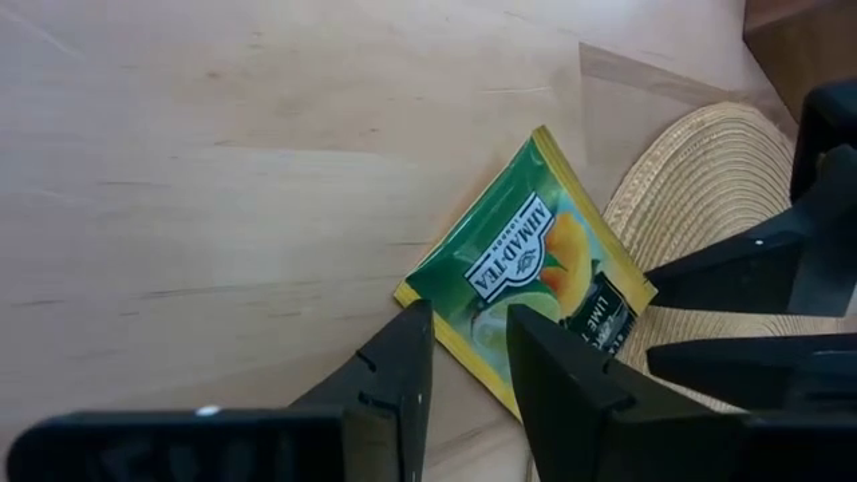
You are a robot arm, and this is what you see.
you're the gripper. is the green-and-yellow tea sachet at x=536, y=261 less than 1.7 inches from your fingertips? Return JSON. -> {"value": true}
